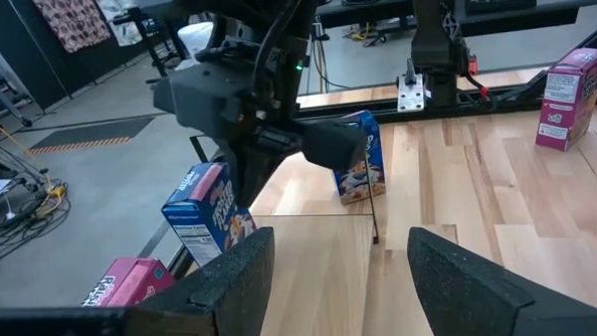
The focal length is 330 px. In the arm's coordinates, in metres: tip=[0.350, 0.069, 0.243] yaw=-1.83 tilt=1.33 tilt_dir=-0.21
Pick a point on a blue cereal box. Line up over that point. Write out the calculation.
Blue cereal box: at (207, 220)
Spot straight below the gripper: below the image
Offset right in the image ~ -0.132 m
Offset up in the image ~ 0.152 m
Image right, in the arm's axes = (cos(yaw), sin(yaw)) = (cos(-1.83), sin(-1.83)) = (-0.256, -0.967)
Image up, in the arm's axes = (-sin(yaw), cos(yaw)) = (0.967, -0.256)
Move = offset right * image right + offset up * image up = -0.132 * (-0.256, -0.967) + 0.152 * (0.967, -0.256) = (0.181, 0.089) m
Goal = tip + move = (0.350, 0.069) + (0.181, 0.089) = (0.531, 0.158) m
Distance to move = sqrt(0.181**2 + 0.089**2) = 0.202 m
Lined up before moving (within 0.02 m)? 0.202 >= 0.02, so no
